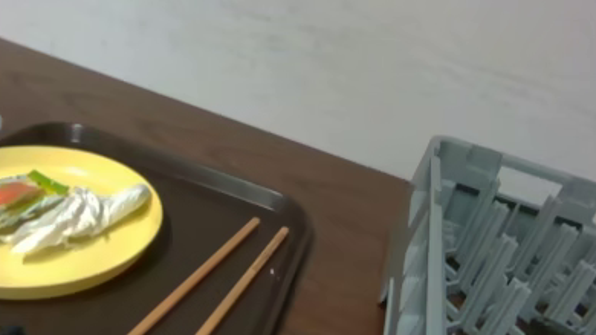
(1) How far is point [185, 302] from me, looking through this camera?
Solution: 33.7 cm
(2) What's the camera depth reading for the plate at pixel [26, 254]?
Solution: 33.4 cm
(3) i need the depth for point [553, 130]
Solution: 55.0 cm
